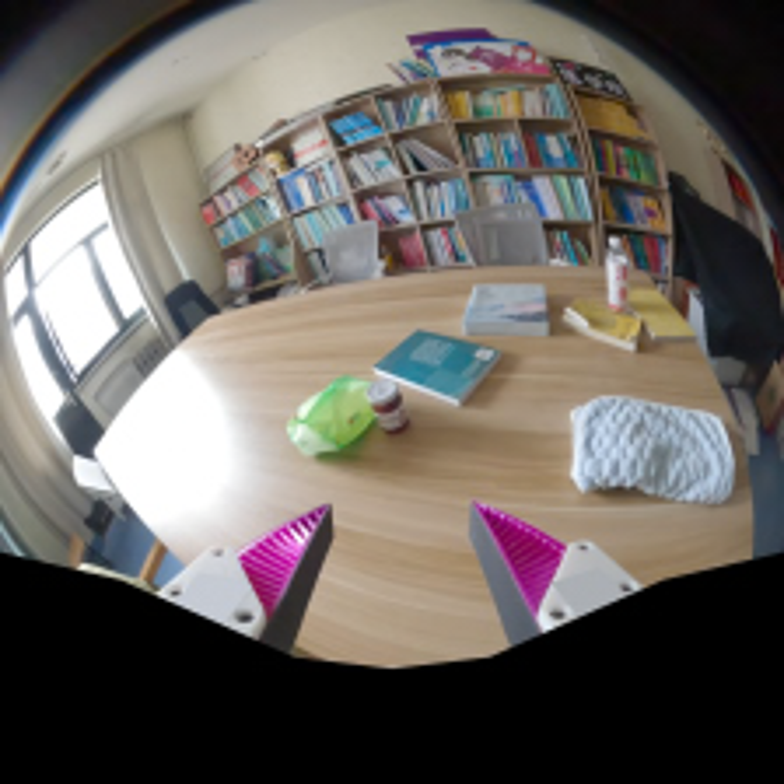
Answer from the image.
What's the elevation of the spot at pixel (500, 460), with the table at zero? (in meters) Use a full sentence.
Relative to the table, the height of the spot at pixel (500, 460) is 0.000 m.
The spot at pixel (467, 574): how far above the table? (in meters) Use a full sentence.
Relative to the table, the height of the spot at pixel (467, 574) is 0.000 m.
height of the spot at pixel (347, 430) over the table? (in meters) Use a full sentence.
The spot at pixel (347, 430) is 0.031 m above the table.
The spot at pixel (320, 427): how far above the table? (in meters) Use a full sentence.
Relative to the table, the height of the spot at pixel (320, 427) is 0.064 m.
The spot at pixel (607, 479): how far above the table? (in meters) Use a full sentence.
The spot at pixel (607, 479) is 0.036 m above the table.
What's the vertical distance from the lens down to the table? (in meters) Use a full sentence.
The lens's height over the table is 0.410 m.
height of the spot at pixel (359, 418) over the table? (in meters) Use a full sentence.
The spot at pixel (359, 418) is 0.034 m above the table.
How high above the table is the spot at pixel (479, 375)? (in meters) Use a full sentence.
Measured up from the table, the spot at pixel (479, 375) is at 0.017 m.
